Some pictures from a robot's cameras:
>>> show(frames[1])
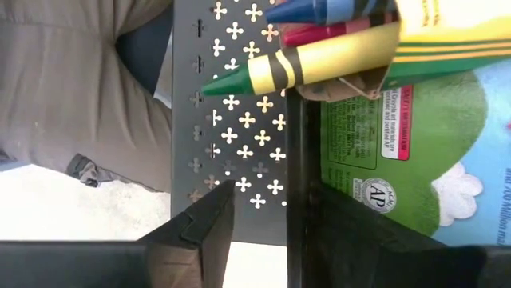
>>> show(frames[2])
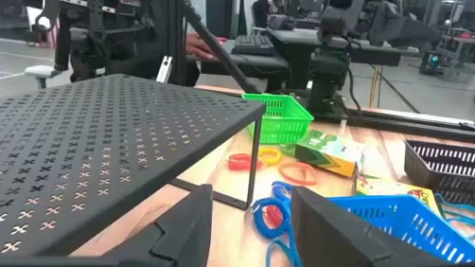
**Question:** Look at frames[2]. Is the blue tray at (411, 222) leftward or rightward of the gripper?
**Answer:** right

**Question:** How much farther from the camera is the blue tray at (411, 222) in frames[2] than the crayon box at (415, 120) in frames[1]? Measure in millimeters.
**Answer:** 251

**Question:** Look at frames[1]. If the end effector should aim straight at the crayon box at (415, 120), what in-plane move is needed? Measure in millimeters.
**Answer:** right by 37, up by 36

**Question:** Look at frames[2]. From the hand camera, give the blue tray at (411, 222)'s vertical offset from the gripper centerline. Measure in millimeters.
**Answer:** down by 137

